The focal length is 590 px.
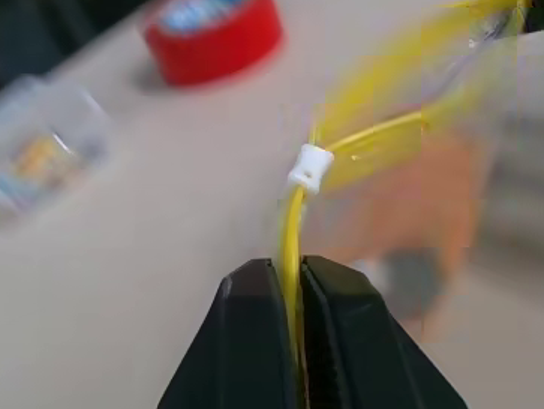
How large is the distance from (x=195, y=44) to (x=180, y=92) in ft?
0.132

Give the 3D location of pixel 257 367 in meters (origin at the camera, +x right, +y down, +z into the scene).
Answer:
(-0.002, 0.019, 0.067)

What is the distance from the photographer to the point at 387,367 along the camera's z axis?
0.223 feet

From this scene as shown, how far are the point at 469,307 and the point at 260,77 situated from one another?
0.259 meters

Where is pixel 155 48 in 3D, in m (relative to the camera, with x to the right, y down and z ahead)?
(-0.087, -0.115, 0.440)

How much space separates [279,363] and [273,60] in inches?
15.42

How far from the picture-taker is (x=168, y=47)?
431mm

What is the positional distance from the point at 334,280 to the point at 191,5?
427 millimetres

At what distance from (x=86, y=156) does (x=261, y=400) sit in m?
0.369

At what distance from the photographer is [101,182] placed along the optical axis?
382 mm

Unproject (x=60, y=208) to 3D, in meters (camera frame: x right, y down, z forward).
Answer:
(-0.135, 0.003, 0.373)

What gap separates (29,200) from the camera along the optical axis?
1.247 feet

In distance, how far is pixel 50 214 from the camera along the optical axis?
372 millimetres

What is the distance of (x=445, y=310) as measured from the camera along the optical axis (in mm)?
220

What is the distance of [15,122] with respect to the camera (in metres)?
0.477

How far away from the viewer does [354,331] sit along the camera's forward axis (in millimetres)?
72

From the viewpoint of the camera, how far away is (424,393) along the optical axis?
6.6cm
